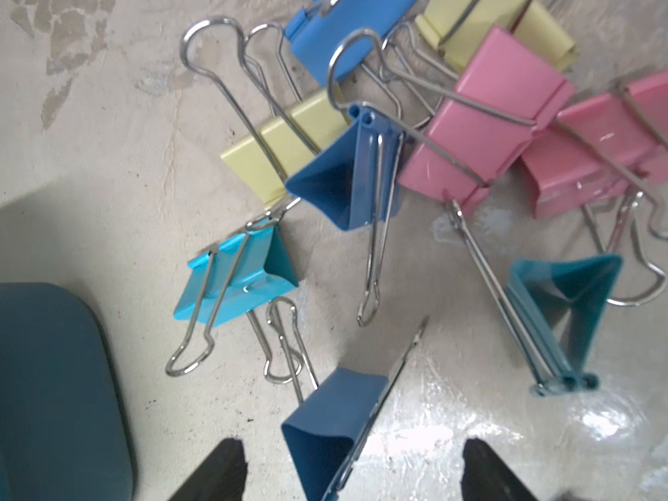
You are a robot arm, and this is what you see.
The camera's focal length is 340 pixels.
**Pulling a blind down over this picture from the top, which disappears first: the blue binder clip seen at column 580, row 298 or the pink clip seen at column 506, row 79?**
The pink clip.

**Hooking the pink clip seen at column 506, row 79 and towing it rightward across the picture would take it which way, away from the centre or toward the centre?**
Away from the centre.

**Would you disagree or agree that, from the camera's view, the blue binder clip seen at column 580, row 298 is not on the gripper's left?**
Agree.

